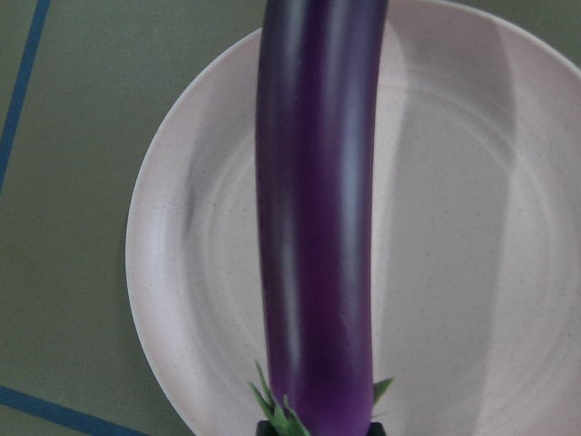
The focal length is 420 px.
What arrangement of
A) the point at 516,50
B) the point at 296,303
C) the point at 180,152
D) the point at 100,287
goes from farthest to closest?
the point at 100,287 > the point at 180,152 > the point at 516,50 > the point at 296,303

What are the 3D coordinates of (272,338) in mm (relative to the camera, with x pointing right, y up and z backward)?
(-6, -41, -148)

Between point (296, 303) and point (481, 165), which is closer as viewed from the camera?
point (296, 303)

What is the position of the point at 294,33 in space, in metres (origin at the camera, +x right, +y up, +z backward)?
(0.001, 0.059, -0.133)

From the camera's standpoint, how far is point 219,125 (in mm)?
216

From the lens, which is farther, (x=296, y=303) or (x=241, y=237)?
(x=241, y=237)

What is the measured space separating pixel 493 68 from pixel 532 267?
0.303 feet

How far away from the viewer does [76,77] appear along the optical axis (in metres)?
0.259

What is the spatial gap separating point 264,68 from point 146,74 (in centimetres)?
13.6

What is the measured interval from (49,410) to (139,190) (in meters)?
0.140

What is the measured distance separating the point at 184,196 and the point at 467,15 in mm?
157

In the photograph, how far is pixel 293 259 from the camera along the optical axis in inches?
5.46

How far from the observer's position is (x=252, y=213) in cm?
21.9

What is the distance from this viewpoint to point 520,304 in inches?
7.48

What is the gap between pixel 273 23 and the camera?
13.8cm

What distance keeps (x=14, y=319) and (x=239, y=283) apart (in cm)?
14.3

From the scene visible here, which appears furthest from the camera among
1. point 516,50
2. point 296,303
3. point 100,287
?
point 100,287

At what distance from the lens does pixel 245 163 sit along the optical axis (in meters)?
0.221

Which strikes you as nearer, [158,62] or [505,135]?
[505,135]

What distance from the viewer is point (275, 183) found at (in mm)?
140

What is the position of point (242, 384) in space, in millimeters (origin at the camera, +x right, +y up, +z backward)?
(-23, -79, -202)

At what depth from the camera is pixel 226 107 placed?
21.3cm

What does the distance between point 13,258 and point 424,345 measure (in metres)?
0.239
